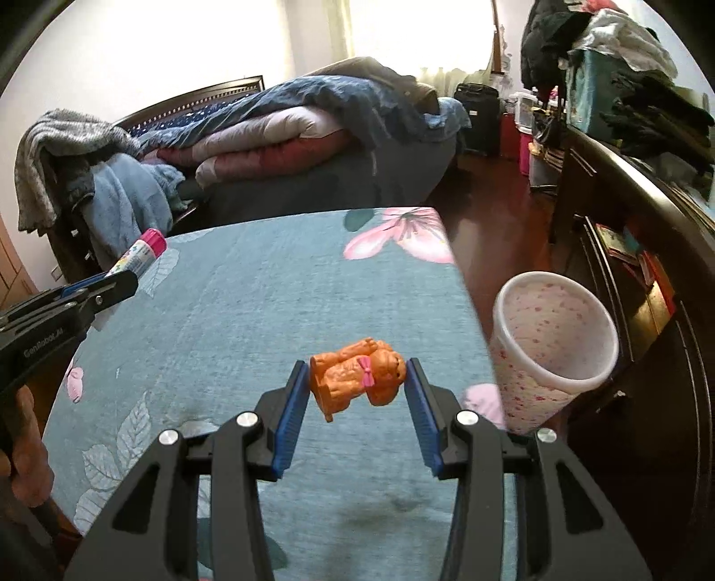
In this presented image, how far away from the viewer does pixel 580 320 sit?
1.200 feet

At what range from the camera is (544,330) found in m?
0.447

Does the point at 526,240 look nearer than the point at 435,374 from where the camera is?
No

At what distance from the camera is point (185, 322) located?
277 millimetres

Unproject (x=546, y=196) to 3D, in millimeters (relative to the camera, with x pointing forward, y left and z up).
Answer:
(1556, -1362, 728)

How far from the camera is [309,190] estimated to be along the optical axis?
2.022 feet

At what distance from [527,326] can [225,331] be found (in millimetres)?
508

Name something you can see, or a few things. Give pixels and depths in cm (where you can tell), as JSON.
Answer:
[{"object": "dark cluttered dresser", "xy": [647, 214]}, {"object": "white speckled waste bin", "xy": [553, 353], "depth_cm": 44.4}, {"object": "small orange toy dog", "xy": [358, 380], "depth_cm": 10.4}]

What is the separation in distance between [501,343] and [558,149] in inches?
61.57

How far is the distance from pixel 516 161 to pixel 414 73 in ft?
4.591

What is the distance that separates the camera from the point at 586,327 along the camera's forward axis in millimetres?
352

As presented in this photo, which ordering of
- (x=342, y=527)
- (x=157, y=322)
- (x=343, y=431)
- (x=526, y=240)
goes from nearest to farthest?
(x=342, y=527), (x=343, y=431), (x=157, y=322), (x=526, y=240)

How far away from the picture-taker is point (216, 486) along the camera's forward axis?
0.150ft

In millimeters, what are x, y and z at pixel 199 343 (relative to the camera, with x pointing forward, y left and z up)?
(253, 168, -48)

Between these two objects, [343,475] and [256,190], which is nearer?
[343,475]

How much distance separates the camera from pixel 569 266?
0.776 m

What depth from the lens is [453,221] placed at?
1.371m

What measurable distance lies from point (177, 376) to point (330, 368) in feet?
0.690
